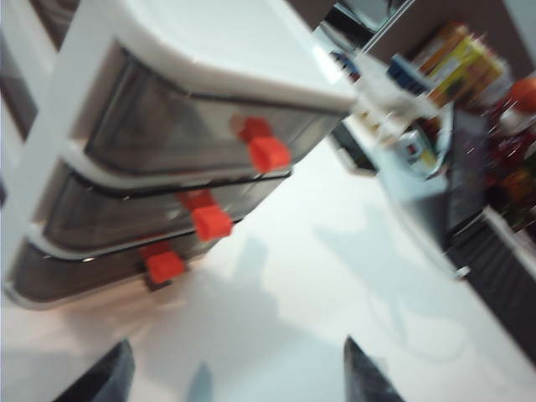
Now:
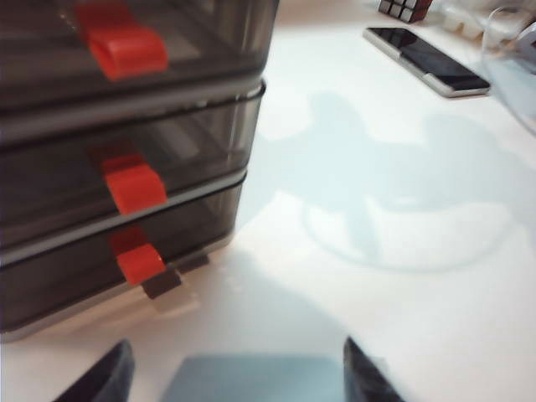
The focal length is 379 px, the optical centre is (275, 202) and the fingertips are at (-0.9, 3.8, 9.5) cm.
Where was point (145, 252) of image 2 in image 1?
[169, 259]
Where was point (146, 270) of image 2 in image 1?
[169, 272]
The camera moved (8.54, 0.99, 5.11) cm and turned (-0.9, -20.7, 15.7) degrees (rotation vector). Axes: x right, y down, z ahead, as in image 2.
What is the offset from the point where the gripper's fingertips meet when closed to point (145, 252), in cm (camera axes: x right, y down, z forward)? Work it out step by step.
Match in image 1: (169, 259)
Lens distortion: small
Without the rotation = (169, 259) rotated by (0.9, 20.7, -15.7) degrees = (325, 259)
Shift in x = 325 − 145 = 180 px
Pixels from centre = 325 − 275 = 50 px
Depth = (focal length × move right − pixels from centre × move ahead) / shift = (379 × 8.54 − 50 × 5.11) / 180 = (3236.66 − 255.5) / 180 = 2981.16 / 180 = 16.6 cm
Right of the camera = (x − centre x) × depth / focal length = (145 − 275) × 16.6 / 379 = -5.7 cm
Down from the camera = (y − centre y) × depth / focal length = (252 − 202) × 16.6 / 379 = 2.2 cm
Offset = (right, down, depth) − fingertips = (-5.7, 2.2, 16.6) − (-0.9, 3.8, 9.5) = (-4.8, -1.6, 7.1) cm
Between the fingers? no
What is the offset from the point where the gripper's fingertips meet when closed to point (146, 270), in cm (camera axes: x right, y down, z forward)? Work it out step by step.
Match in image 1: (169, 272)
Lens distortion: small
Without the rotation = (169, 272) rotated by (0.9, 20.7, -15.7) degrees = (328, 271)
Shift in x = 328 − 146 = 182 px
Pixels from centre = 328 − 275 = 53 px
Depth = (focal length × move right − pixels from centre × move ahead) / shift = (379 × 8.54 − 53 × 5.11) / 182 = (3236.66 − 270.83) / 182 = 2965.83 / 182 = 16.3 cm
Right of the camera = (x − centre x) × depth / focal length = (146 − 275) × 16.3 / 379 = -5.5 cm
Down from the camera = (y − centre y) × depth / focal length = (270 − 202) × 16.3 / 379 = 2.9 cm
Offset = (right, down, depth) − fingertips = (-5.5, 2.9, 16.3) − (-0.9, 3.8, 9.5) = (-4.6, -0.9, 6.8) cm
Between the fingers? no
